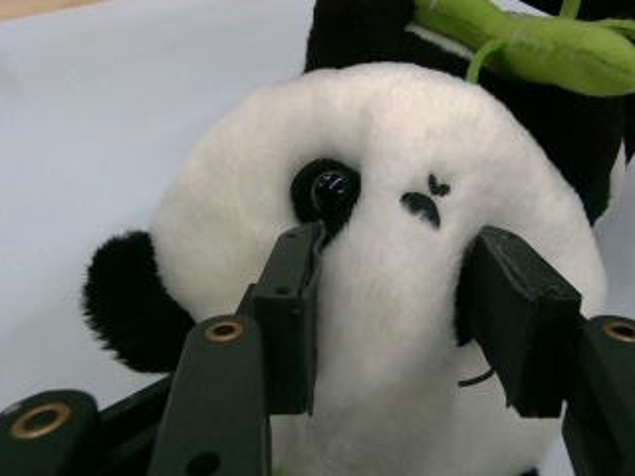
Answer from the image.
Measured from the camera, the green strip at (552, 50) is 12 centimetres away.
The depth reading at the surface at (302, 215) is 12 centimetres.
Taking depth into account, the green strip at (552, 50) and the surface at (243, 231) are 10 centimetres apart.
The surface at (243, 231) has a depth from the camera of 12 centimetres.
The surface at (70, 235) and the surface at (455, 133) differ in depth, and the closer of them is the surface at (455, 133).
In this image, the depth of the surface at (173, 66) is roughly 28 centimetres.
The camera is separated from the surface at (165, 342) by 16 centimetres.
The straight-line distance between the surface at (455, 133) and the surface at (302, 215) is 4 centimetres.
